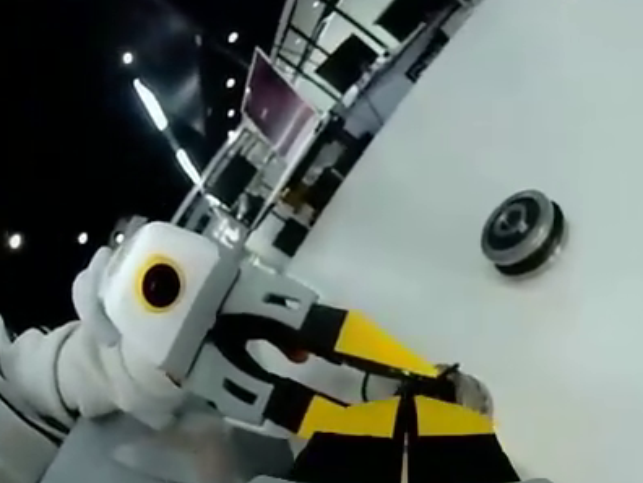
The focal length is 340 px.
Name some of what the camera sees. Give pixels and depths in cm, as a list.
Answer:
- held wheel [461,389]: 11.8 cm

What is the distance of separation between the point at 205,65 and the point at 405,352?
2.379 feet

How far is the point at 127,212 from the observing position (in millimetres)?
4268

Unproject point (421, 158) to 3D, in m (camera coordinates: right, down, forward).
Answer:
(0.112, -0.095, 0.370)

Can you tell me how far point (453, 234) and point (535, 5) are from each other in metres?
0.447

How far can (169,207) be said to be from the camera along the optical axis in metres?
5.027

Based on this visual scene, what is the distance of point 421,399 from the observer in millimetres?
98

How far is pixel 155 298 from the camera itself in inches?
6.25

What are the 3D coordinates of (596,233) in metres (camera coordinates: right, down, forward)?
(0.118, -0.002, 0.114)

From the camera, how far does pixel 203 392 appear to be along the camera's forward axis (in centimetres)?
16.4

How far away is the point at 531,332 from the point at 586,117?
0.141 m

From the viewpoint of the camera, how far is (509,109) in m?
0.252

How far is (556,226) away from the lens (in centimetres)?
12.5

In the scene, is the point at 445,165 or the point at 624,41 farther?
the point at 445,165

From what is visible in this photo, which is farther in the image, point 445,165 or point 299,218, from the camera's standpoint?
point 299,218

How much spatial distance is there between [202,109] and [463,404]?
3.120ft

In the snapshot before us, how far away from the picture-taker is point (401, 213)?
1.063 ft
